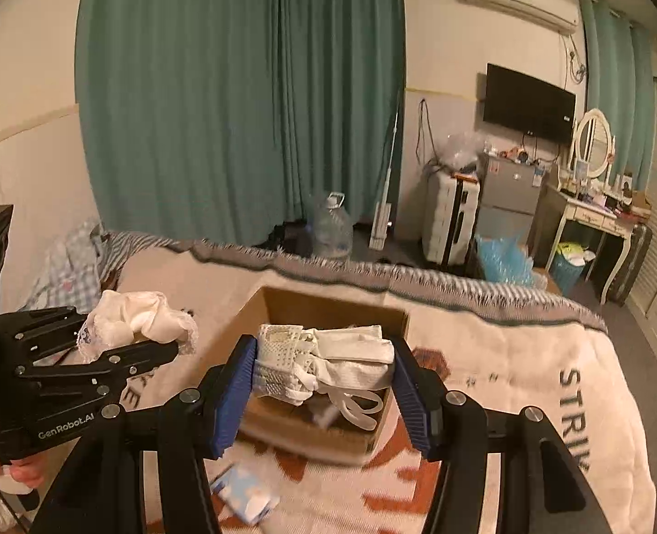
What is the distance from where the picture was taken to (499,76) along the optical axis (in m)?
1.258

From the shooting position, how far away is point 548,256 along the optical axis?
1.470 meters

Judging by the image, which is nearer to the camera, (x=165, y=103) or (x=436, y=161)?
(x=165, y=103)

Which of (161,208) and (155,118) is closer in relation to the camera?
(155,118)

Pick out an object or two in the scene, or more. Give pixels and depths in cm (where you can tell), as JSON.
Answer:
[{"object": "cream blanket", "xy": [529, 396], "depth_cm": 31.6}, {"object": "box", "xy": [323, 304], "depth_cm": 38.7}, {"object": "water jug", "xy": [333, 226]}]

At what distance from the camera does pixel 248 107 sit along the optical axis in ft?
4.932

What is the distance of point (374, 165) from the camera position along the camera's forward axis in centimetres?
198.8

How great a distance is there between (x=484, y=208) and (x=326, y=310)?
1.481 m

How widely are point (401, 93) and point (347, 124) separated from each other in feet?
1.511

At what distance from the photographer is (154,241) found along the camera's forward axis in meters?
0.691

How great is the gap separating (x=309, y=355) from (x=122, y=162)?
1.120 meters

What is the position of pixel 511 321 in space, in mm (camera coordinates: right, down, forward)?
(353, 103, 454)

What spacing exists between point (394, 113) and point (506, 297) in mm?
1716

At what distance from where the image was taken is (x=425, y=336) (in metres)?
0.443

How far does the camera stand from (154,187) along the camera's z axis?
999 mm

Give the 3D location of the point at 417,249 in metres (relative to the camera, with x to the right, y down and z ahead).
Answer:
(0.643, -0.124, 1.976)

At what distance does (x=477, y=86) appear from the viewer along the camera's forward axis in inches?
55.15

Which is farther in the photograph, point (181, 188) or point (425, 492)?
point (181, 188)
